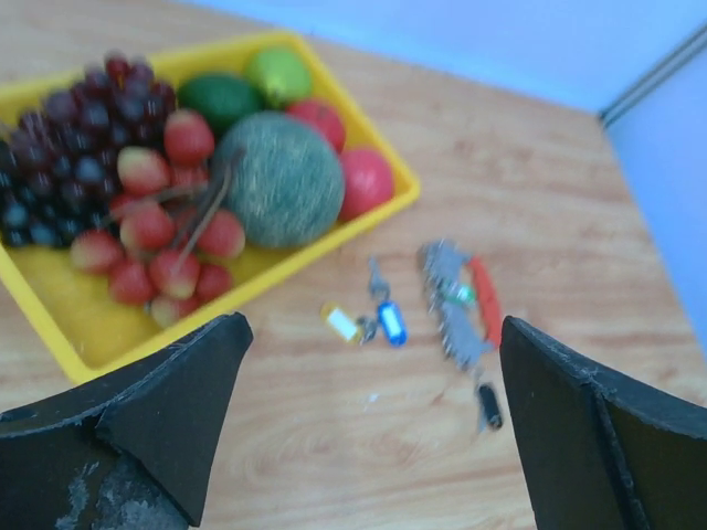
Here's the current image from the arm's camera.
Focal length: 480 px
### What's the lateral misalignment of the yellow basket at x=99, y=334 relative to the jaws?
[A] right 21.5 cm
[B] left 21.5 cm
[B]

### What is the depth gap between the gripper fingertips and the yellow basket, along the approach direction only?
[A] 11.5 cm
[B] 2.7 cm
[C] 4.4 cm
[D] 7.1 cm
[A]

